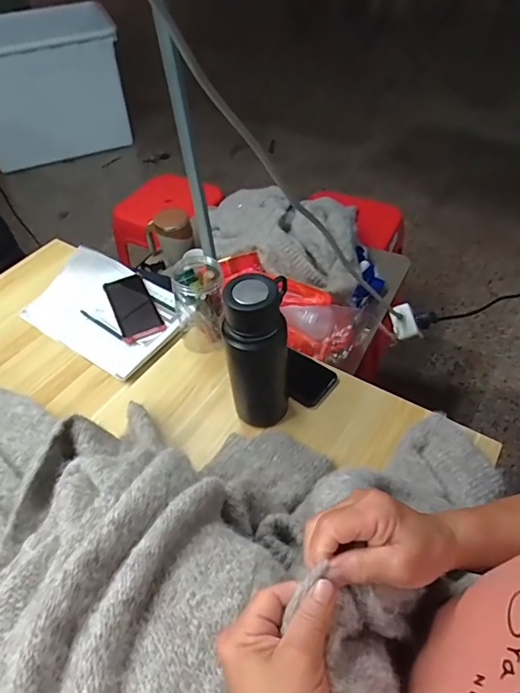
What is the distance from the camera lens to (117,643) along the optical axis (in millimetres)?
299

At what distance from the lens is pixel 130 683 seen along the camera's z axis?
29.1cm

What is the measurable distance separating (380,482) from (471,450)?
0.21m

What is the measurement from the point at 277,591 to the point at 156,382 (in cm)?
49.7

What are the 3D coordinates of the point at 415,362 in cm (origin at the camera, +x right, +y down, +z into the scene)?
(54.9, 5.8, 161.2)

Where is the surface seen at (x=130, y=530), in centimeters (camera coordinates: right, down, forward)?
(-10.3, 14.7, 36.4)

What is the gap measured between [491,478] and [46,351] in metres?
0.73

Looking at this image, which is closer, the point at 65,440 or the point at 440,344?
the point at 65,440

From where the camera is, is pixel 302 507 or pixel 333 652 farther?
pixel 302 507

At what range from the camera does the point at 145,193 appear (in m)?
1.46

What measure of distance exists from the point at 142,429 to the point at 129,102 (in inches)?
95.19

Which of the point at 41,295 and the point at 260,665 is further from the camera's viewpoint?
the point at 41,295

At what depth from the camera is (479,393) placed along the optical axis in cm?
151.2

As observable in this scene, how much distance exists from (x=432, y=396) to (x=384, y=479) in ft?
3.75

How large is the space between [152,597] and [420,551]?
195 millimetres

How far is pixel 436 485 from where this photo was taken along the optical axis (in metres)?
0.58

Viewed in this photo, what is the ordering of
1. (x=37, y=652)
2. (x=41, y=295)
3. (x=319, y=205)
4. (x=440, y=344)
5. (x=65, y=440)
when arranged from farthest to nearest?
(x=440, y=344) → (x=319, y=205) → (x=41, y=295) → (x=65, y=440) → (x=37, y=652)

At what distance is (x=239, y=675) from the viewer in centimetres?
26.0

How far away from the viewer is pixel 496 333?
1.67 m

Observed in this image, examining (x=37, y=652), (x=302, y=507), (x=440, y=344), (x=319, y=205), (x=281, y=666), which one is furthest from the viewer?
(x=440, y=344)

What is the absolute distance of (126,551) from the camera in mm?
357

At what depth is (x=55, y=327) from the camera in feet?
2.80

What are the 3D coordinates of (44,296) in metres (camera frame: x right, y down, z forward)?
(-0.420, -0.097, 0.891)
